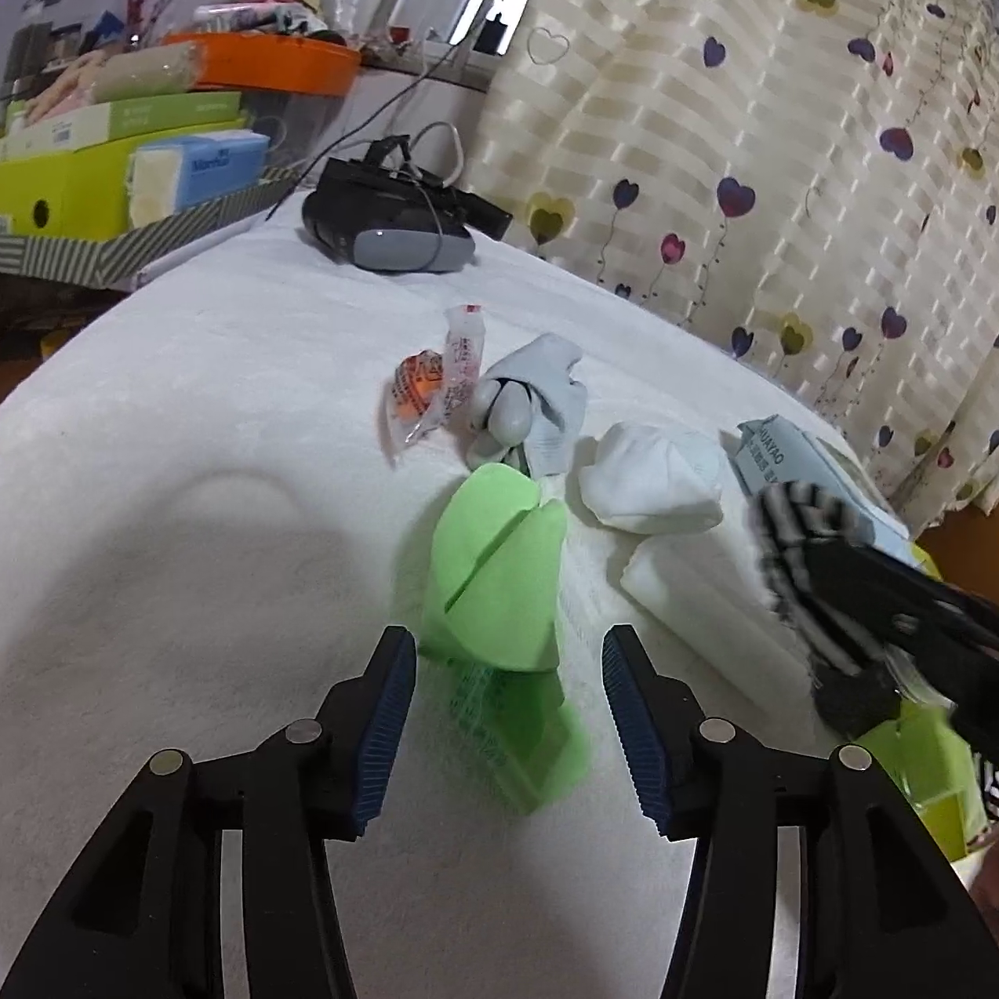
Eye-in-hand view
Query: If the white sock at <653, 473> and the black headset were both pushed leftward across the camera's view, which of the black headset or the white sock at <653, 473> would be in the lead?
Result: the black headset
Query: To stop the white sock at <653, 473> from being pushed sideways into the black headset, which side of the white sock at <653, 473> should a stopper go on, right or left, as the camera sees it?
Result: left
